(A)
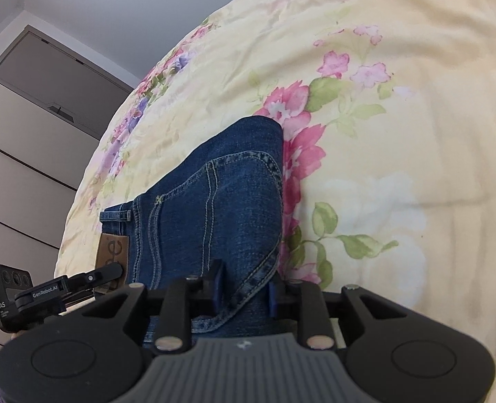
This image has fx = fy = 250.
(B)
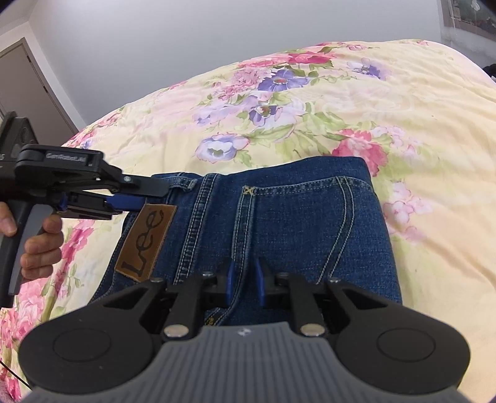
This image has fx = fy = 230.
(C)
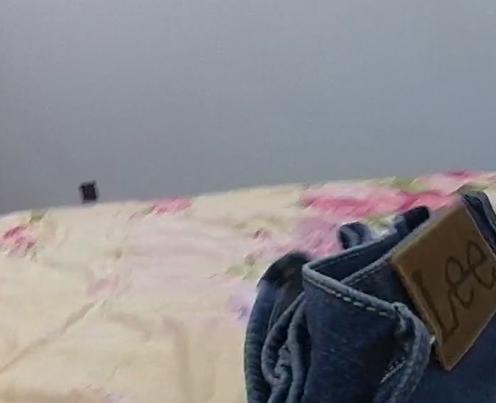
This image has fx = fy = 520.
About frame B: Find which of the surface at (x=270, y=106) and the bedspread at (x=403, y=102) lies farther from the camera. surface at (x=270, y=106)
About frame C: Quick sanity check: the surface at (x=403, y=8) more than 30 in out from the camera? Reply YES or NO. YES
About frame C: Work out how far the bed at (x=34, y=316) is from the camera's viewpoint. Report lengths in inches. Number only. 24.3
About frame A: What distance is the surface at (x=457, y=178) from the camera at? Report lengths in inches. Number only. 4.0
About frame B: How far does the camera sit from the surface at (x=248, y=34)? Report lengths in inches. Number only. 52.3
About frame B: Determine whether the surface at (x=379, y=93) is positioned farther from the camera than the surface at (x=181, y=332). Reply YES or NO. YES
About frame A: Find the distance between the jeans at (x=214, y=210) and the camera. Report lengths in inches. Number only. 6.8
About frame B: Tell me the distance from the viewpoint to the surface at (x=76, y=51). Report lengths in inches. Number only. 59.7
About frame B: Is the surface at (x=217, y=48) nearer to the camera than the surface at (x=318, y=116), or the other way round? surface at (x=318, y=116)
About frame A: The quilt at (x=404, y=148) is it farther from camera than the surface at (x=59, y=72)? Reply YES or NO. NO
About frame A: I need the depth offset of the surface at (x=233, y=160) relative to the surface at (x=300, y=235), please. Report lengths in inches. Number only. 0.9
